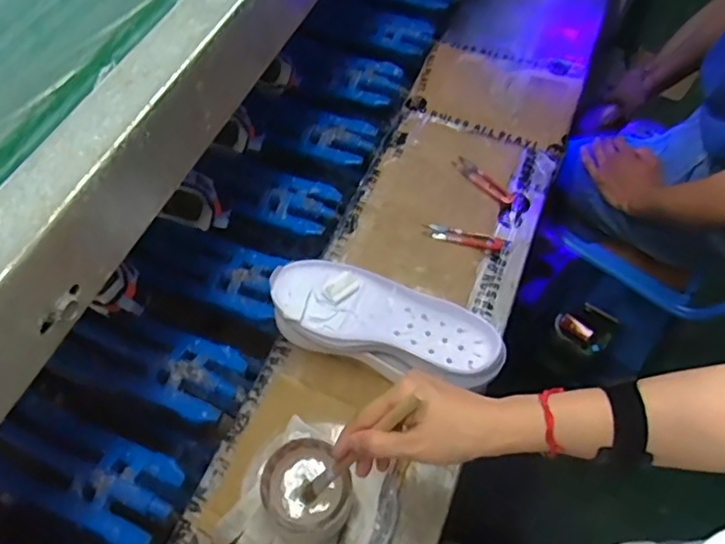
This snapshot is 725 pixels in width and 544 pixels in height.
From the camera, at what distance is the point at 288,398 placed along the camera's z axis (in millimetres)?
627

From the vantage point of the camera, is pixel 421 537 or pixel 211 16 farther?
pixel 421 537

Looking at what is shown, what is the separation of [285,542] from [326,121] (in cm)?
61.2

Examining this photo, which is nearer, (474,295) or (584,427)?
(584,427)

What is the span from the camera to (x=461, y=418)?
43.3 centimetres

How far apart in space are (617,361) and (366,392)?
0.728m

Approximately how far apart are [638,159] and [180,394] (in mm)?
797

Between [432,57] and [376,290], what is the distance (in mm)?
491

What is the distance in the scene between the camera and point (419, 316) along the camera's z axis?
2.078ft

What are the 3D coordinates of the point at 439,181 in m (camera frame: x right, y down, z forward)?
(0.106, -0.125, 0.803)

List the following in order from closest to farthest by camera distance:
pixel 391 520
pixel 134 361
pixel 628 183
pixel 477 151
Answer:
pixel 391 520 < pixel 134 361 < pixel 477 151 < pixel 628 183

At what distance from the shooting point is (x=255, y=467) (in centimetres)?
58.7

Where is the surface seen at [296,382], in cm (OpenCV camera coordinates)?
(-7.2, 12.0, 63.5)

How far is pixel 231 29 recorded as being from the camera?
39.8cm

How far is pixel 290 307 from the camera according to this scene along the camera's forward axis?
2.015 ft

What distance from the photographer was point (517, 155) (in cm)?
82.9

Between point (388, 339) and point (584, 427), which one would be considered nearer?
point (584, 427)

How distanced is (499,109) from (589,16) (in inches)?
12.52

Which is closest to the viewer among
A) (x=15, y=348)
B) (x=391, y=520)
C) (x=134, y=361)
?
(x=15, y=348)

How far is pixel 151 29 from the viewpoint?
379 millimetres

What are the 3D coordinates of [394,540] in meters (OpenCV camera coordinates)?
(0.030, 0.260, 0.574)

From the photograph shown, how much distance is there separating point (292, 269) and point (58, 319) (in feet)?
1.088

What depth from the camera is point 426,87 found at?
2.939 ft
